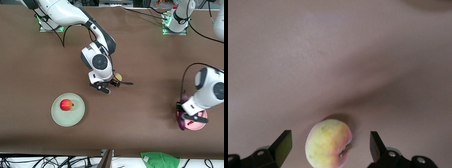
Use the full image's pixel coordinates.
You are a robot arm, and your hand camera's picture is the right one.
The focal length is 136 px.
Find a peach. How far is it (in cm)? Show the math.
Pixel: (327, 143)
Edge pixels: (306, 143), (349, 143)
Size in the image = 349 - 306 = 43 px
True size ~ 7.0 cm
Depth = focal length * true size / size in the image = 136 * 7.0 / 43 = 22.1 cm
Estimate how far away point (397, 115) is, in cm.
24.7
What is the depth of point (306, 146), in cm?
21.4
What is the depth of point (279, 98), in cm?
25.3
